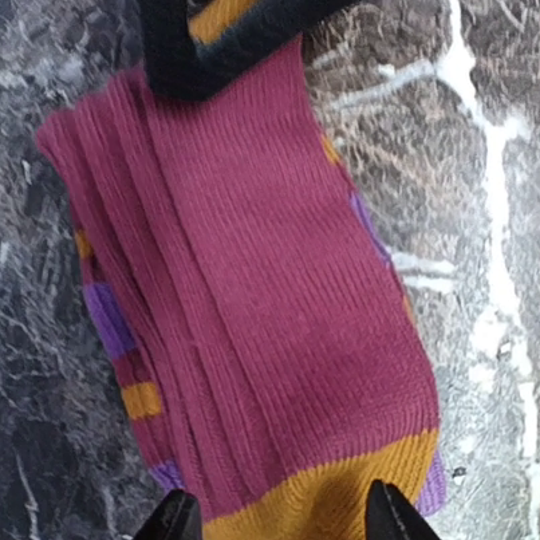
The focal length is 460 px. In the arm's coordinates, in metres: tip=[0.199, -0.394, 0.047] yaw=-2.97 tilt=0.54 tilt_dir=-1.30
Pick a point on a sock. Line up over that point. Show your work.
Sock: at (232, 483)
Spot straight below the gripper: (287, 487)
Offset right in the image ≈ -0.014 m
Offset up in the image ≈ -0.001 m
Image right, in the arm's axes = (cos(yaw), sin(yaw)) = (cos(-2.97), sin(-2.97)) = (-0.985, -0.171)
Image up, in the arm's axes = (-sin(yaw), cos(yaw)) = (0.171, -0.985)
Move = offset right · image right + offset up · image up = -0.014 · (-0.985, -0.171) + (-0.001) · (0.171, -0.985) = (0.014, 0.003) m
New position = tip + move = (0.199, -0.394) + (0.014, 0.003) = (0.213, -0.391) m
Length of the move = √(0.014² + 0.003²) = 0.014 m
Lined up before the move (within 0.02 m)? 0.014 < 0.02, so yes
